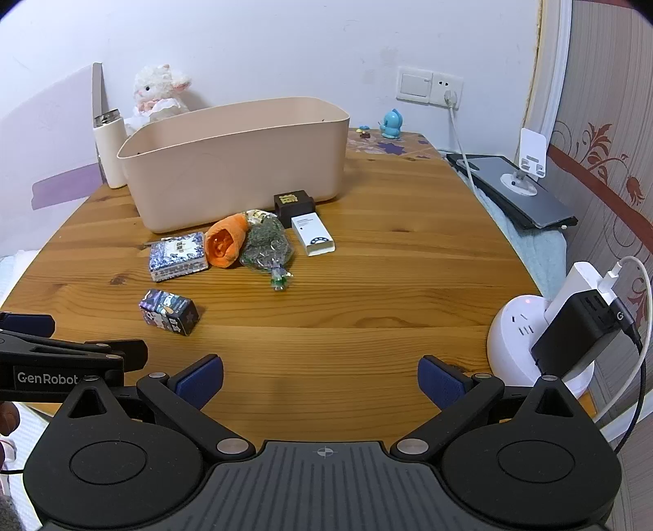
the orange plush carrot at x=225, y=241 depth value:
30.5 centimetres
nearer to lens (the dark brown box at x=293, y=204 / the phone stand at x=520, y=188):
The dark brown box
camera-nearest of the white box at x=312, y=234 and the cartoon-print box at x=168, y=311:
The cartoon-print box
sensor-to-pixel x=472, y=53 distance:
53.0 centimetres
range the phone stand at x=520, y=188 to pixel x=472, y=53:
37.3 centimetres
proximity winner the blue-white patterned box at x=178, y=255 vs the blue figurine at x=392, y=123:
The blue-white patterned box
